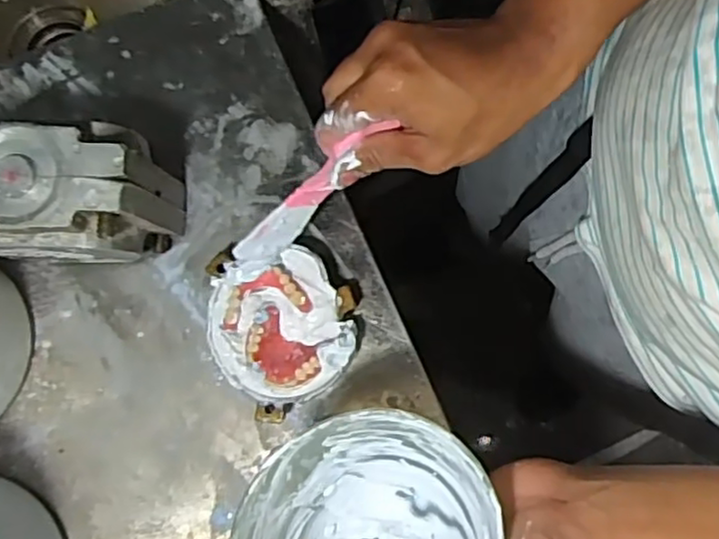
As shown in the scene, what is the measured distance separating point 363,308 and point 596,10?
25.4cm

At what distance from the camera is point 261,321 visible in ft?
1.52

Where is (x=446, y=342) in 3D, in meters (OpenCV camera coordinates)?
(0.169, 0.140, 1.290)

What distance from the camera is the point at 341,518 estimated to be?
1.341 feet

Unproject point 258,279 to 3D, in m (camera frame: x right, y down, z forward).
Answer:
(-0.067, 0.006, 0.468)

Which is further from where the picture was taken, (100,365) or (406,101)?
(100,365)

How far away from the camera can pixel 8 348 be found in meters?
0.48

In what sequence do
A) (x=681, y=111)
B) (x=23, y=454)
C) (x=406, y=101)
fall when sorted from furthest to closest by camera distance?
(x=23, y=454) → (x=406, y=101) → (x=681, y=111)

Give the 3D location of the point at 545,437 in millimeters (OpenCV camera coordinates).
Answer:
(356, 321, 1272)

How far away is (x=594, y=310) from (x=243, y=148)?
0.29 meters

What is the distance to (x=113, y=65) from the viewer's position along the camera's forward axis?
0.52 metres

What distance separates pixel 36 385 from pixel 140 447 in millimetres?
86

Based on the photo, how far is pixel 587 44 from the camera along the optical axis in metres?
0.34

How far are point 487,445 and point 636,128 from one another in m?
1.01

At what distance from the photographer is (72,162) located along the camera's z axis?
40.1 centimetres

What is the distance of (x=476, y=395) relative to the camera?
130.1 cm

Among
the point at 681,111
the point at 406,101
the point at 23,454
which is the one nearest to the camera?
the point at 681,111

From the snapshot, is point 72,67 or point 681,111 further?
point 72,67

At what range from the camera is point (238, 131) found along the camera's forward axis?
1.684 feet

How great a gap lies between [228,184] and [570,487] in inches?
12.50

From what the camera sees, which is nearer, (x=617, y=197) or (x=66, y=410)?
(x=617, y=197)

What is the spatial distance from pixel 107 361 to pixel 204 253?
0.332ft

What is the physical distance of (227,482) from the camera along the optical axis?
48.2 centimetres
